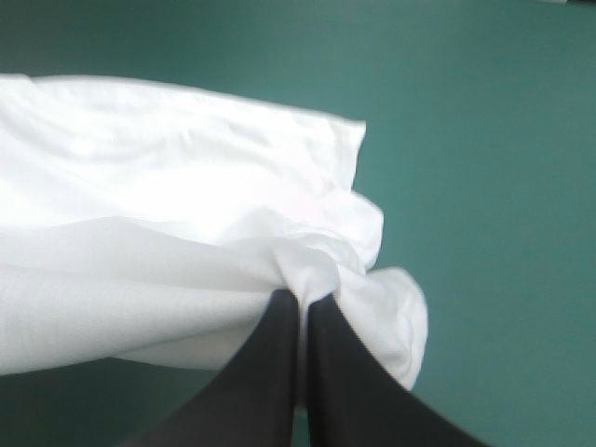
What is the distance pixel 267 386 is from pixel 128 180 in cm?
24.0

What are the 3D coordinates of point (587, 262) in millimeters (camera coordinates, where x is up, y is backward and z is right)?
(-42, -322, 201)

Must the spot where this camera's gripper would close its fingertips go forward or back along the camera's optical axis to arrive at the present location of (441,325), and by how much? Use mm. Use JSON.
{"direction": "forward", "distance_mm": 186}

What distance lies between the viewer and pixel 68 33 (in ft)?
1.297

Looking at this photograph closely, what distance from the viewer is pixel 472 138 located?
14.07 inches

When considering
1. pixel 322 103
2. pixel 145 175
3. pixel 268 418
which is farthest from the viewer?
pixel 322 103

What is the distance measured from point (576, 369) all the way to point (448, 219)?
12.4 centimetres

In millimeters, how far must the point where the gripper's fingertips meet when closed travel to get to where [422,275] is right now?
216

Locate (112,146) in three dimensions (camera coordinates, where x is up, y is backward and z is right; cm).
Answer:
(3.5, -29.4, -11.8)

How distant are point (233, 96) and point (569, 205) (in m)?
0.267

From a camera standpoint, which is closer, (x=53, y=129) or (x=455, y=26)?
(x=53, y=129)

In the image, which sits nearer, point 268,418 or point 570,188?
point 268,418

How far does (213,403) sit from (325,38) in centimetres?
36.7

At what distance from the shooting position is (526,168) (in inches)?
13.68

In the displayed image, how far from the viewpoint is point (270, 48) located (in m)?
0.389

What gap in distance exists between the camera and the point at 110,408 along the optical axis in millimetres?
293

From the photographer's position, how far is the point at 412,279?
31.8 centimetres

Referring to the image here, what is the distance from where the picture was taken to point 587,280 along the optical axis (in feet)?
1.043

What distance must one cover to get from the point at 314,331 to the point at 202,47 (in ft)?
1.132

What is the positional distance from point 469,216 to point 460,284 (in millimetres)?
51

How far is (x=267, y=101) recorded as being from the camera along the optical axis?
1.215 feet

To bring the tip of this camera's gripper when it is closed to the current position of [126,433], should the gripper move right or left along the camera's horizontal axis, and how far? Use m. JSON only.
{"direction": "left", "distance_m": 0.107}

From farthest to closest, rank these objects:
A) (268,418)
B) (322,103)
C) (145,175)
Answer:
(322,103) > (145,175) > (268,418)

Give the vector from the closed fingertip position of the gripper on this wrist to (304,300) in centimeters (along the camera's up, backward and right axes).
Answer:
(0.9, 1.2, 0.0)

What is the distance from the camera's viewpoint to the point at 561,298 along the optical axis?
0.314m

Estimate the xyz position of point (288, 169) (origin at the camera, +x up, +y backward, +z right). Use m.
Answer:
(0.022, -0.308, -0.006)

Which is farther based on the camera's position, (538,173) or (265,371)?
(538,173)
